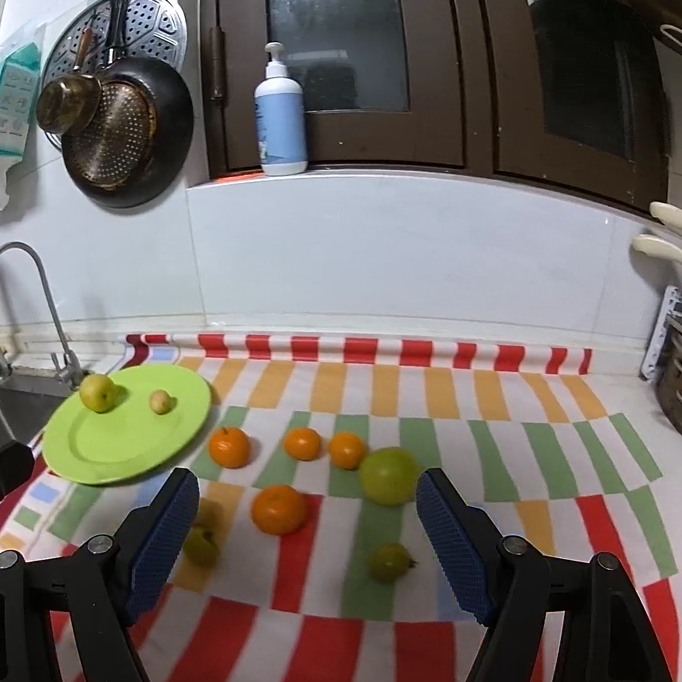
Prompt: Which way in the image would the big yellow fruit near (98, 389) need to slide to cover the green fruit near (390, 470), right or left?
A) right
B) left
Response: A) right

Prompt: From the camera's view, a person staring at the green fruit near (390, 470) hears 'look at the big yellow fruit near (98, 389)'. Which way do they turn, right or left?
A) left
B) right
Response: A) left

